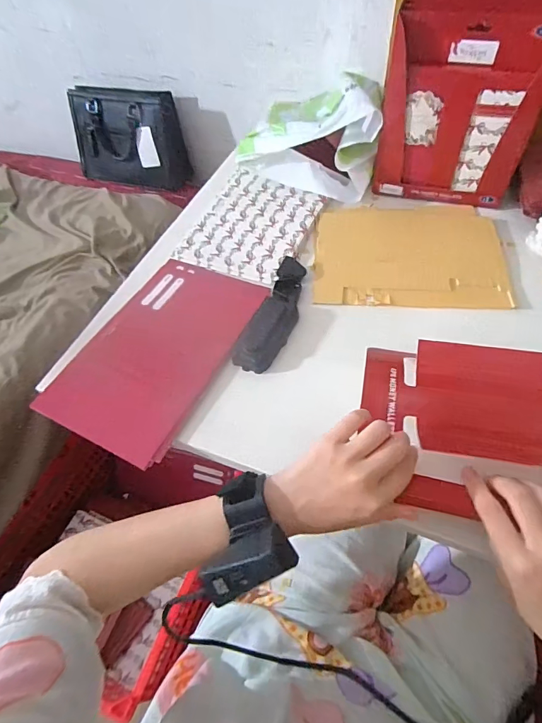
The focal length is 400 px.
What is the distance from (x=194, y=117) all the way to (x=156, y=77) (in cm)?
11.0

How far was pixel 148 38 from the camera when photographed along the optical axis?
0.860 m

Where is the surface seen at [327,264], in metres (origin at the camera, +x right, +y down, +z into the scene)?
(0.084, -0.143, 0.581)

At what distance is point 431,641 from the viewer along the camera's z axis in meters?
0.430

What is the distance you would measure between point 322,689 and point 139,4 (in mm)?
1177

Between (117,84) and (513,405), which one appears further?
(117,84)

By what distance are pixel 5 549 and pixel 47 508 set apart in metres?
0.088

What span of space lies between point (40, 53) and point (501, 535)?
133.2 centimetres

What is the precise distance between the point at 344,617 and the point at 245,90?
98.6 centimetres

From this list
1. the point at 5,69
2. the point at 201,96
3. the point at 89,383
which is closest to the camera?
the point at 89,383

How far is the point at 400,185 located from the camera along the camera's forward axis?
0.645 metres

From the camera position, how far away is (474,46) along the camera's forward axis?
0.492 metres

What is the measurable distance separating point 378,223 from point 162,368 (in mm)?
399

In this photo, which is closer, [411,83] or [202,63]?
[411,83]

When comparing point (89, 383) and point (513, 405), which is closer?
point (513, 405)

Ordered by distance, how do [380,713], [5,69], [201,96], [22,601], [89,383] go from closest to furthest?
[22,601], [380,713], [89,383], [201,96], [5,69]

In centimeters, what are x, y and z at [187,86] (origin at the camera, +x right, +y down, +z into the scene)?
(-19.2, -63.5, 91.6)

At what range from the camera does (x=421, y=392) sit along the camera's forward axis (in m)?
0.406

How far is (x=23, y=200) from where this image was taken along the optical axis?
0.946m

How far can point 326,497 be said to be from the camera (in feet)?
1.024

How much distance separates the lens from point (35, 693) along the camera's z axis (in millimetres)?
253

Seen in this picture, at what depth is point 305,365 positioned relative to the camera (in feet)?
1.616

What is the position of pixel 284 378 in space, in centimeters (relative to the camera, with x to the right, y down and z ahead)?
(1.8, 1.9, 48.8)
